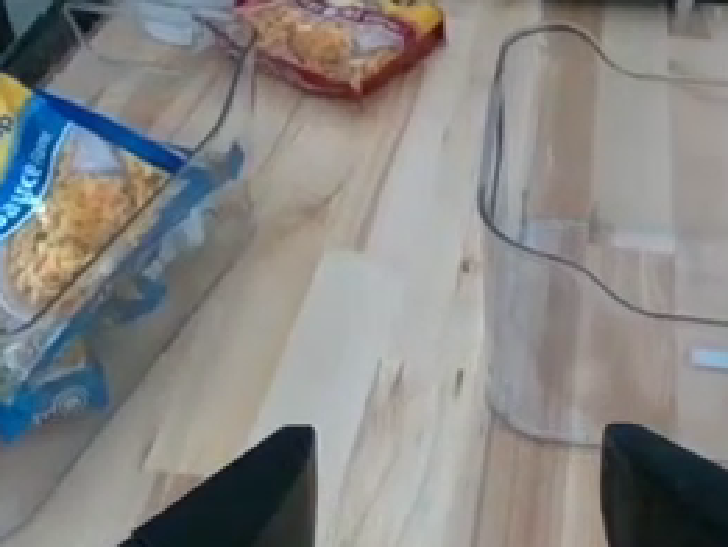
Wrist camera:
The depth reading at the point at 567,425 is 375 millimetres.
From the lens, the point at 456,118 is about 587 millimetres away.
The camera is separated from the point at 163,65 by 610 millimetres.
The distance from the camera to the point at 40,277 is 355 millimetres.
